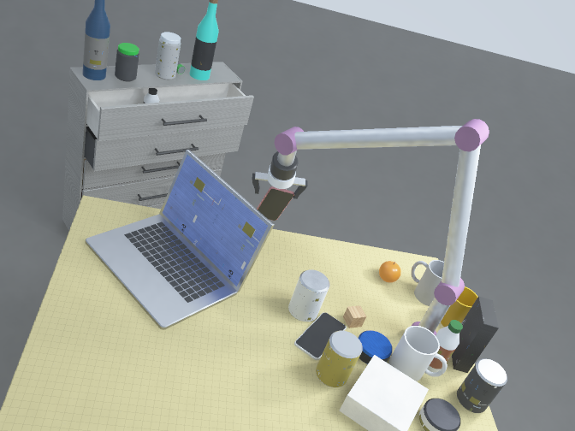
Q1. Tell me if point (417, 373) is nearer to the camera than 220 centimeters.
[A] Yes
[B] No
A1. [A] Yes

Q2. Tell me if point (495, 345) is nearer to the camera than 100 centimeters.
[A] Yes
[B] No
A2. [B] No

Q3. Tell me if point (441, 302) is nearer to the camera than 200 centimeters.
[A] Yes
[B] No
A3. [A] Yes

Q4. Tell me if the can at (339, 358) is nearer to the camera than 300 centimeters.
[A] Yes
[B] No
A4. [A] Yes

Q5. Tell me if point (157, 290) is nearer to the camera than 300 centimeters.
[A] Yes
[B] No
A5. [A] Yes

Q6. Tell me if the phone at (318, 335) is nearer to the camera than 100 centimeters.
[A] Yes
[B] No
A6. [B] No

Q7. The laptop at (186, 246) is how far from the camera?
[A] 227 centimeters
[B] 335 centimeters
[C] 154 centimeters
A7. [C] 154 centimeters

